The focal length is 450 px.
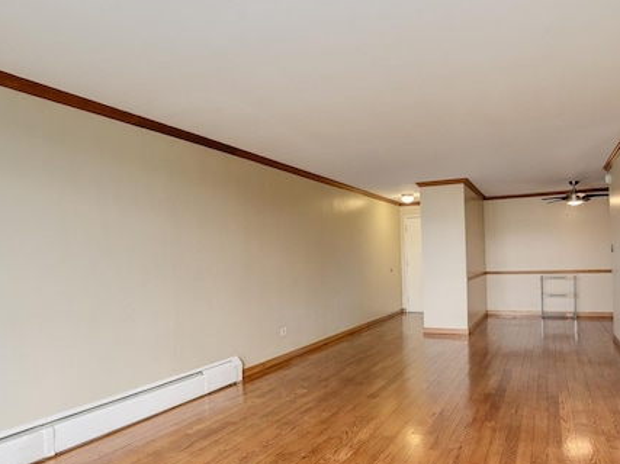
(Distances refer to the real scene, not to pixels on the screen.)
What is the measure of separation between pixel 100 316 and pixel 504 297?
7.85 metres

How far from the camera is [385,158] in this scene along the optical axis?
5.31 m

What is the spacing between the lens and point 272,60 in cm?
270

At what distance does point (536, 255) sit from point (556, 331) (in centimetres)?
225

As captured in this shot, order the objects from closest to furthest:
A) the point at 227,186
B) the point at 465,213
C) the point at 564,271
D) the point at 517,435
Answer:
the point at 517,435, the point at 227,186, the point at 465,213, the point at 564,271

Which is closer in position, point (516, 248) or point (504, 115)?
point (504, 115)

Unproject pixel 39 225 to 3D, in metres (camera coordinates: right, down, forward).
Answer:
(-1.72, -0.04, 2.96)

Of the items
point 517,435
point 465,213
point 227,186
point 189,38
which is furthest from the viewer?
point 465,213

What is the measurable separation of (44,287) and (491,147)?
14.2 feet

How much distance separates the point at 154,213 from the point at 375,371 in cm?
276

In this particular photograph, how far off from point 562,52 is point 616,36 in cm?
26

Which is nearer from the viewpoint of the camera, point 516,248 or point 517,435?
point 517,435

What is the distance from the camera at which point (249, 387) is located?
437 cm

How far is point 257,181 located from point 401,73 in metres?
2.57

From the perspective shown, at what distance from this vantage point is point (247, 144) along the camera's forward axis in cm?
460

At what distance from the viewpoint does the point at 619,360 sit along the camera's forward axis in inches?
191

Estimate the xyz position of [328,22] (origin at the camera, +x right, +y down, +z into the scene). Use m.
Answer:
(0.09, -1.02, 2.29)

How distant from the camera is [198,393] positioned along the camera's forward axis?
13.1 ft

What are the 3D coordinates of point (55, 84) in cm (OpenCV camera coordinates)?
(-163, -94, 302)

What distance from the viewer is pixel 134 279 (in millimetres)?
3564

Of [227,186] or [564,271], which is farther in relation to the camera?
[564,271]

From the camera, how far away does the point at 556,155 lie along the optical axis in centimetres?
540

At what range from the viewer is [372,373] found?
4.72m
